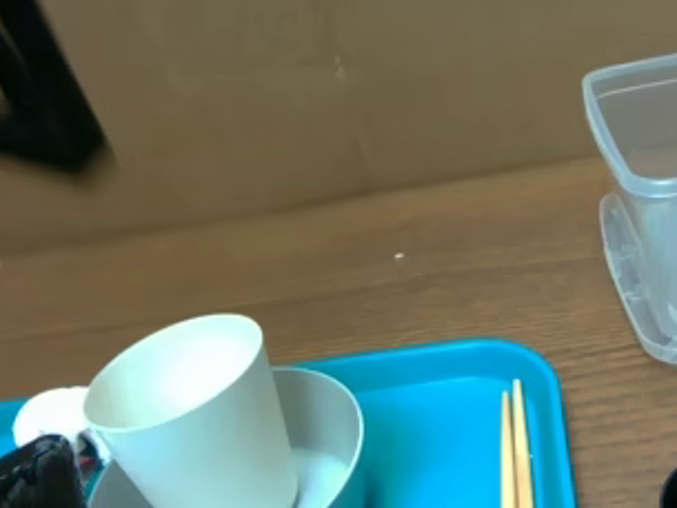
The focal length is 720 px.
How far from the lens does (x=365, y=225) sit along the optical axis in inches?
24.06

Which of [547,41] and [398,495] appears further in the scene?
[547,41]

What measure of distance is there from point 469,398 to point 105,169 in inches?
18.10

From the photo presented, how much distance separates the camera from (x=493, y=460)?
0.340 m

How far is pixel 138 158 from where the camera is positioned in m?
0.689

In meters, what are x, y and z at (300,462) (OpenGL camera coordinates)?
(-0.017, -0.102, -0.363)

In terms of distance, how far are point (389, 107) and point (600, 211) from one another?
203mm

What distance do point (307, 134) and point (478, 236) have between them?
0.192 m

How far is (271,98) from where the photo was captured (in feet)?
2.062

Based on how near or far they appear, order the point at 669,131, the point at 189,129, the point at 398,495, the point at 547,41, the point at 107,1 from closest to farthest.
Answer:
the point at 398,495
the point at 669,131
the point at 547,41
the point at 107,1
the point at 189,129

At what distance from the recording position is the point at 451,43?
0.572 meters

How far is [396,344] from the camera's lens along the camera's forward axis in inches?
17.63

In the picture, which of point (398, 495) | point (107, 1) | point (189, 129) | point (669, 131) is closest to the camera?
point (398, 495)

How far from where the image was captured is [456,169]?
0.630m

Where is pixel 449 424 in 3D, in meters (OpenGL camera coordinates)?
(0.058, -0.087, -0.370)

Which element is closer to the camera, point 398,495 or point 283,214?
point 398,495

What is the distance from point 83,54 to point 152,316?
0.800 feet

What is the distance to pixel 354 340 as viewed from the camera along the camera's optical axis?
1.530 ft

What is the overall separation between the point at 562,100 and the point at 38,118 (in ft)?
1.512

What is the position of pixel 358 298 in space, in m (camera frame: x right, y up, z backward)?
(0.015, -0.031, -0.509)

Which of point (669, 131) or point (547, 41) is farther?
point (547, 41)

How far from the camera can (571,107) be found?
0.580m

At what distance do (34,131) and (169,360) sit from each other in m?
0.146
